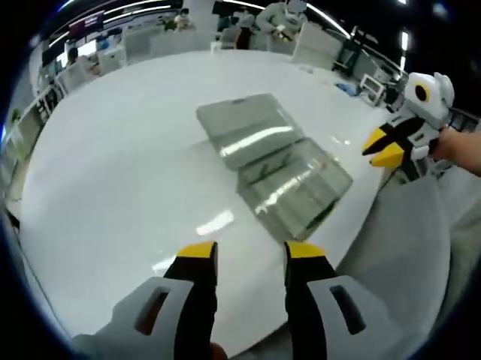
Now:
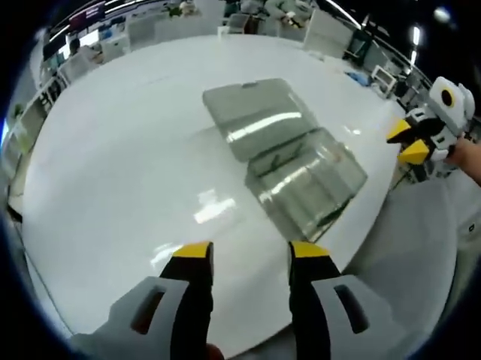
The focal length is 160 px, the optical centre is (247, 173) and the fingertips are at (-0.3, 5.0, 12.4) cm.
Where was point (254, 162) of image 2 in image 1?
[244, 171]
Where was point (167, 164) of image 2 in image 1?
[163, 176]
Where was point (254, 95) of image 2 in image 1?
[244, 110]
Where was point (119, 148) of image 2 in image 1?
[117, 159]
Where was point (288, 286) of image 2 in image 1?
[284, 287]
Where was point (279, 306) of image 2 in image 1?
[275, 307]
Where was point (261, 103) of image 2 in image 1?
[251, 117]
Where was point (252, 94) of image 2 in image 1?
[243, 109]
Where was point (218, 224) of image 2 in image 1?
[212, 230]
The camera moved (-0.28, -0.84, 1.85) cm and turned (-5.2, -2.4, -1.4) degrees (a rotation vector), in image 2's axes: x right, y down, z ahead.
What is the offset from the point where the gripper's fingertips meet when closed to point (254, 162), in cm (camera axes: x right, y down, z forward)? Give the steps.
Same point in image 1: (244, 171)
Lens distortion: small
With the camera's turn undone = (244, 171) rotated by (5.2, 2.4, 1.4) degrees = (251, 156)
Disparity in y = 156 - 162 = -6 px, too small to triangulate
Estimated depth: about 18.6 cm
Right of the camera = (x - centre x) * depth / focal length = (254 - 247) * 18.6 / 160 = 0.8 cm
Down from the camera = (y - centre y) * depth / focal length = (162 - 173) * 18.6 / 160 = -1.3 cm
From the fingertips = (right, down, depth) - fingertips = (0.8, -1.3, 18.6) - (-0.3, 5.0, 12.4) = (1.1, -6.3, 6.2) cm
Is that point where the fingertips would close? no
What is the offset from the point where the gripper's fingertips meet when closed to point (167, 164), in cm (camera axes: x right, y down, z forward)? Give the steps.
Same point in image 1: (163, 176)
Lens distortion: small
With the camera's turn undone = (163, 176) rotated by (5.2, 2.4, 1.4) degrees = (171, 160)
Disparity in x = 171 - 167 = 4 px, too small to triangulate
Estimated depth: about 21.3 cm
Right of the camera: about -11.7 cm
Down from the camera: about -1.4 cm
From the fingertips = (right, down, depth) - fingertips = (-11.7, -1.4, 21.3) - (-0.3, 5.0, 12.4) = (-11.4, -6.4, 8.9) cm
Is that point where the fingertips would close? no
